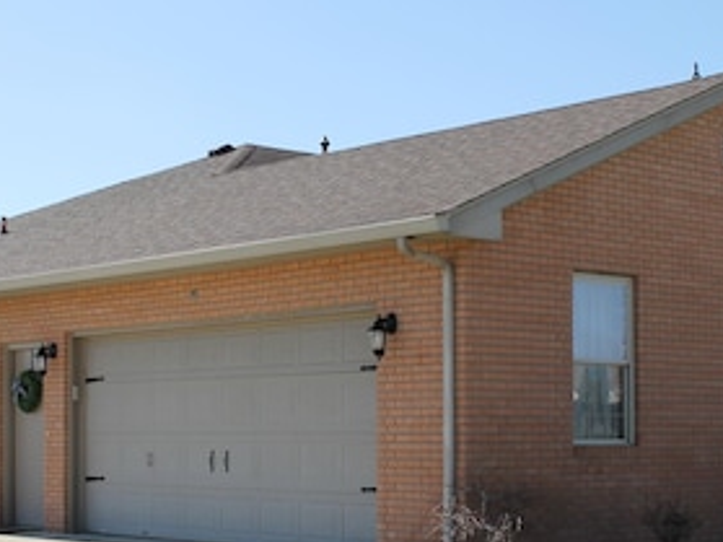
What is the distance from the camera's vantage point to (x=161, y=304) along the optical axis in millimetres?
15557

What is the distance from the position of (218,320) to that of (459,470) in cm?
356

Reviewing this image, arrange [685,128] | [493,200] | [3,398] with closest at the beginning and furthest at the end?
[493,200]
[685,128]
[3,398]

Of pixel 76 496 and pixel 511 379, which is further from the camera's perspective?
pixel 76 496

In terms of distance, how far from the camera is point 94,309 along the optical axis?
16370 millimetres

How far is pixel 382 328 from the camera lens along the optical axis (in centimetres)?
1298

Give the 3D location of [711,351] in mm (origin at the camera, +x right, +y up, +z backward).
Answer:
(3462, -803, -14962)

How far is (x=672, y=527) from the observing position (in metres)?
13.9

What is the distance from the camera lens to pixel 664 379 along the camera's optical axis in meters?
14.4

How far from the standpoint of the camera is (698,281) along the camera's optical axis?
48.9 ft

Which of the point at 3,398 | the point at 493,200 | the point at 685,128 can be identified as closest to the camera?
the point at 493,200

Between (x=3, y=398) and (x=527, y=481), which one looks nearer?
(x=527, y=481)

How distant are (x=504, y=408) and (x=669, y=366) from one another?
2469mm

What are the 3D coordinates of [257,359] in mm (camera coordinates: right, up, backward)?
(-1028, -874, -14773)

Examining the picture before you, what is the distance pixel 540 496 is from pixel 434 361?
5.16ft

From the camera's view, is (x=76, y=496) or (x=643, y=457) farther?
(x=76, y=496)

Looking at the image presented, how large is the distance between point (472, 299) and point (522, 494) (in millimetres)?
1724

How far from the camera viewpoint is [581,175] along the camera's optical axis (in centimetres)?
1376

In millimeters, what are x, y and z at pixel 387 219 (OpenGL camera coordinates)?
(214, 430, -12614)

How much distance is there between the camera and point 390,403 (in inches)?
510

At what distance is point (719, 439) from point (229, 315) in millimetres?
5015

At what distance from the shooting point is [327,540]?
1396 centimetres

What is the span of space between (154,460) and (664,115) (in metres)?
6.38
